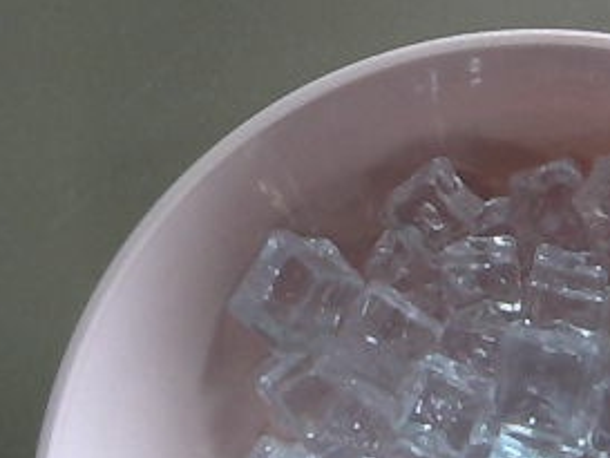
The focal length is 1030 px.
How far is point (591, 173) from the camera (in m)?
0.262
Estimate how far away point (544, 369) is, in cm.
24.9
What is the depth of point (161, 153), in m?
0.317
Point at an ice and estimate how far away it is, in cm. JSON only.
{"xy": [296, 291], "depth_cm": 26.1}
